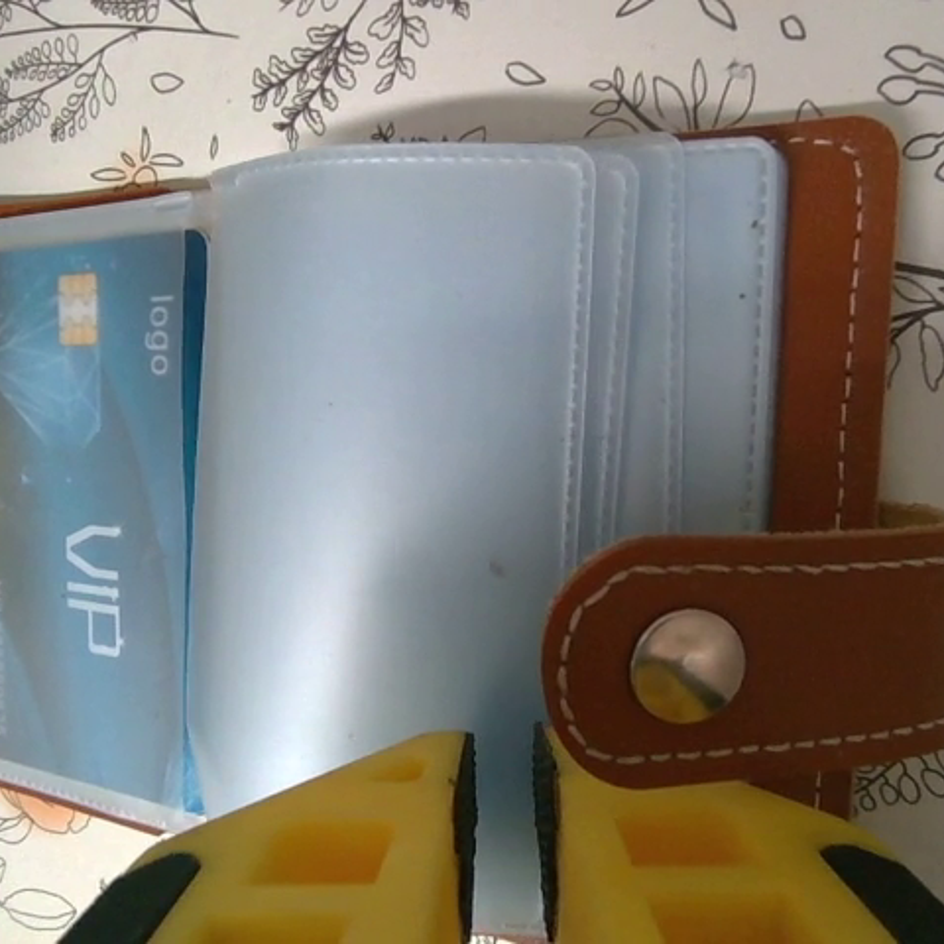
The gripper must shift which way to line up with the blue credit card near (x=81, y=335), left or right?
left
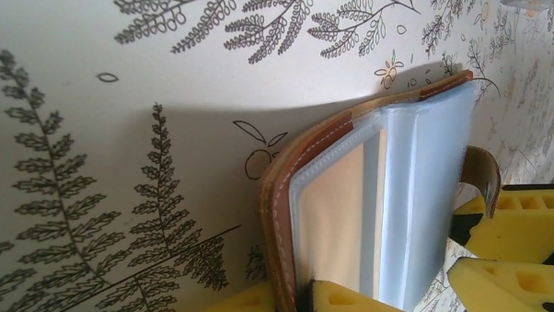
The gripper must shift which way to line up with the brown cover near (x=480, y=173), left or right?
right
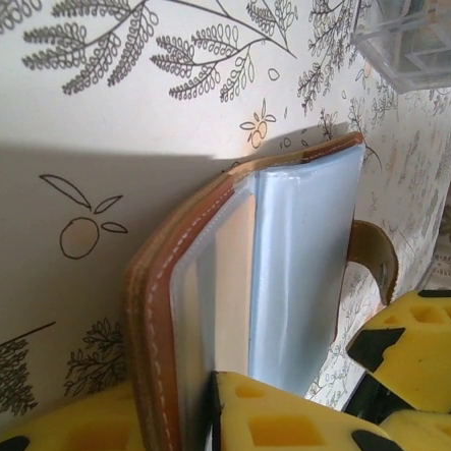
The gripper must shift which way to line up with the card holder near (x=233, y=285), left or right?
right
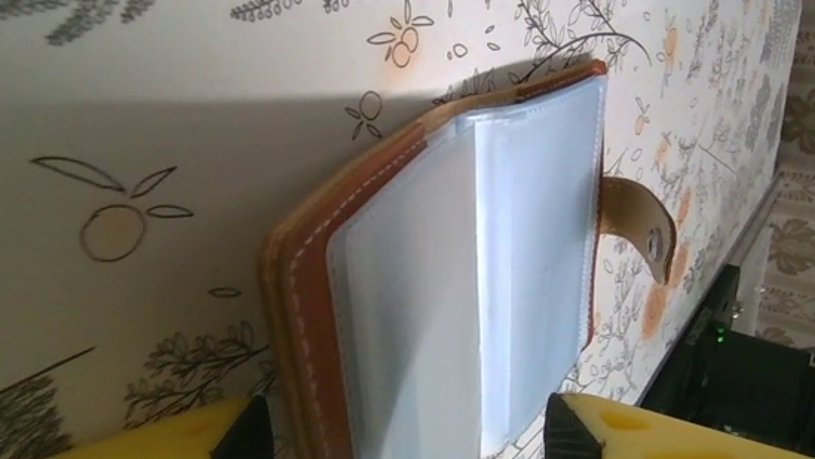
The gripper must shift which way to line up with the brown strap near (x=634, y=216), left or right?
right
